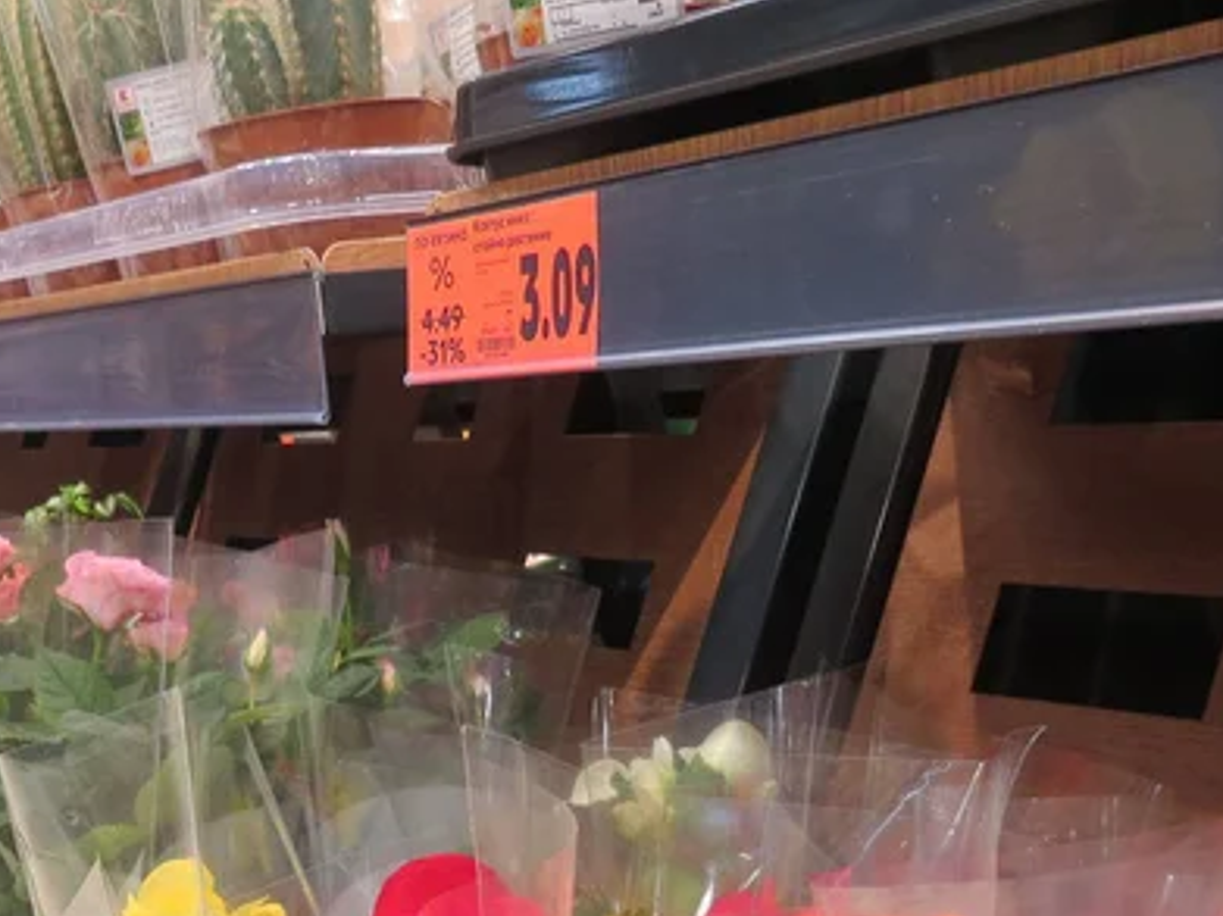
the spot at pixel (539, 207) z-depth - 0.977 metres.
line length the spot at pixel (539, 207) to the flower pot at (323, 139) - 0.319 metres.
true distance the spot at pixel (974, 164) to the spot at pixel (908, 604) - 0.397 metres.
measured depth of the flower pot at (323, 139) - 1.272 metres.
